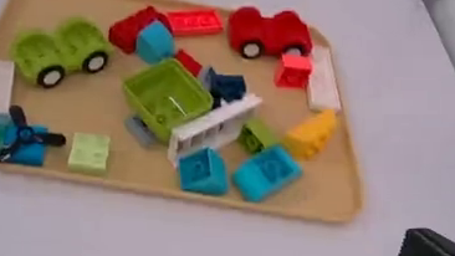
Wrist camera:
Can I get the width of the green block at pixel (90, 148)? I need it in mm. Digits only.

31

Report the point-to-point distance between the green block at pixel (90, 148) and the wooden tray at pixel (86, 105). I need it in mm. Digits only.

67

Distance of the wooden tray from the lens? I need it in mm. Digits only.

474

